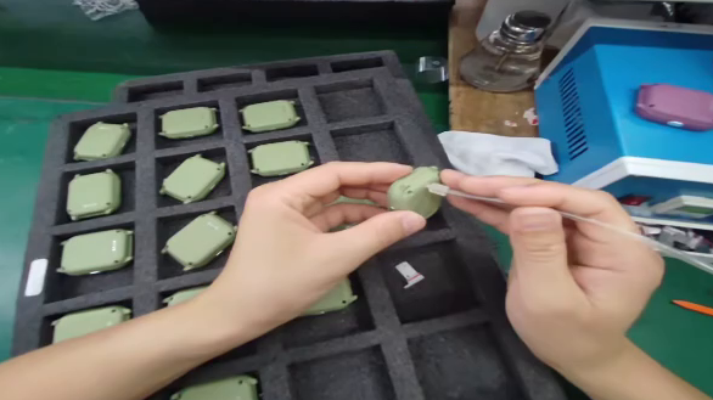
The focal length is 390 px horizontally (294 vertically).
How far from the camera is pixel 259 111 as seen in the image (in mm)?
337

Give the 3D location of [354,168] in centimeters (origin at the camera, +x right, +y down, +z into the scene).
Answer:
(-0.2, -2.3, 21.4)

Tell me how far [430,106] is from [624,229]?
0.288 meters

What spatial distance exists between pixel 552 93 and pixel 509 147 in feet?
0.281

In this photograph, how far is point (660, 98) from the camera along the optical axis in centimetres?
25.7

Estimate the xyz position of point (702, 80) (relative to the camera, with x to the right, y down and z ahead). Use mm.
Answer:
(245, -113, 279)

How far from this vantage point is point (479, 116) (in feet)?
1.304

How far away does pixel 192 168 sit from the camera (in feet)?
1.030

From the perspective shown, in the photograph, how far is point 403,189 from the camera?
0.218 m

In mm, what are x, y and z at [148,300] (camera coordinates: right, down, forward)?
(-138, 86, 269)

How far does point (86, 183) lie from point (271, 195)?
0.200m

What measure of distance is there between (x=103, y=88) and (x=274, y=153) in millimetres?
317

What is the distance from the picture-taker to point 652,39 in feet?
0.980

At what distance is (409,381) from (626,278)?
0.471 feet

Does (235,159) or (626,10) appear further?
(626,10)

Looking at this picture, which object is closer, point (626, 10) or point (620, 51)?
point (620, 51)

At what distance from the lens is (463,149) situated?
14.70 inches

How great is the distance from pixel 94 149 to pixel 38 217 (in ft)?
0.264

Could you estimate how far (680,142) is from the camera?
25.9 cm

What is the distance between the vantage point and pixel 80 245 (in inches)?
11.26
